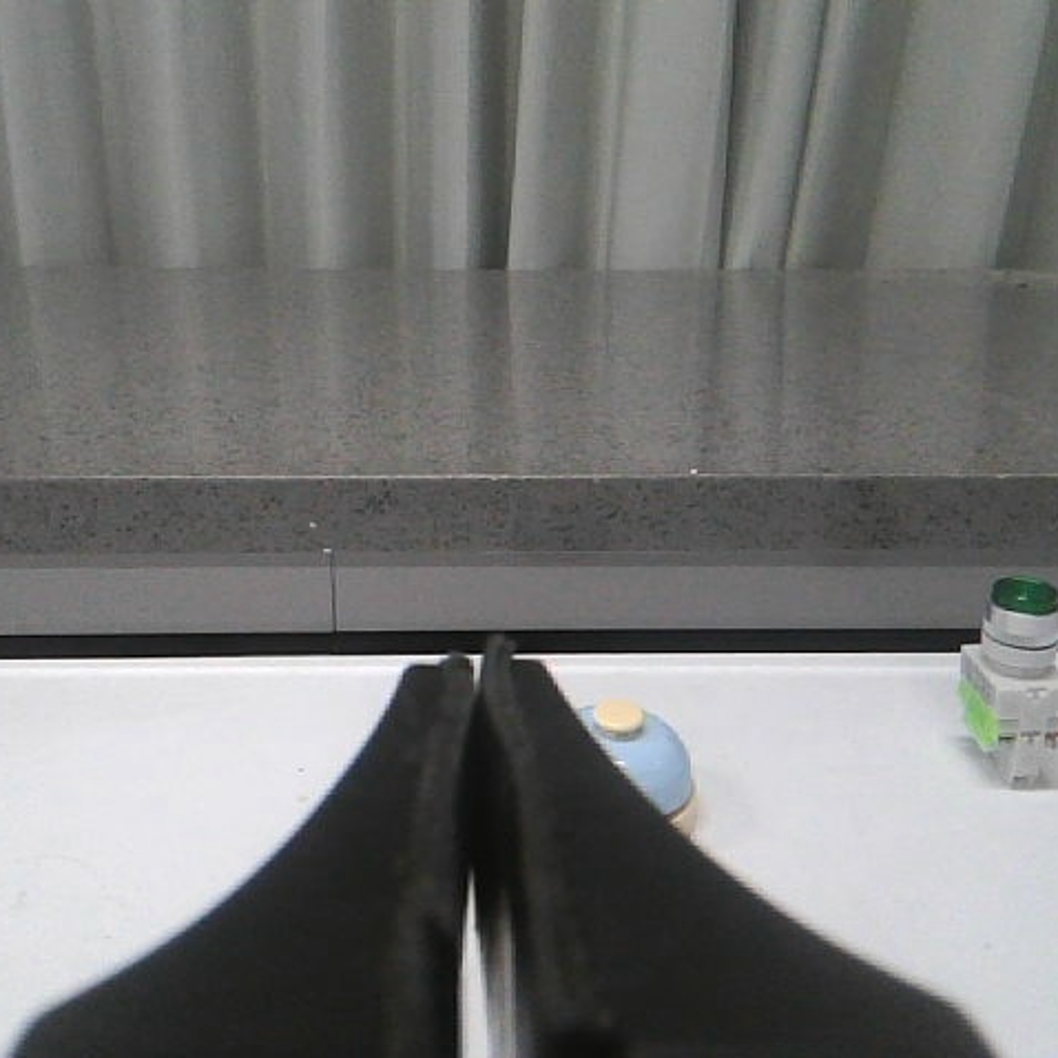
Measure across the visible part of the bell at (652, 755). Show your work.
Physical size ~ 4.9 cm
Opposite edges: (600, 699), (691, 796)
Size in pixels = sqrt((691 - 600)**2 + (796 - 699)**2) = 133 px
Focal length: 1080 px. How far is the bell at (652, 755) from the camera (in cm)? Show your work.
Depth = focal length * physical size / size in pixels = 1080 * 4.9 / 133 = 39.8 cm
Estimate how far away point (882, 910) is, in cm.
37.7
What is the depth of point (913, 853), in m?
0.406
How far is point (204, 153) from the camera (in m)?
1.060
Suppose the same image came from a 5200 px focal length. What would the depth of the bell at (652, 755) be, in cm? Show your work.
Depth = focal length * physical size / size in pixels = 5200 * 4.9 / 133 = 191.6 cm
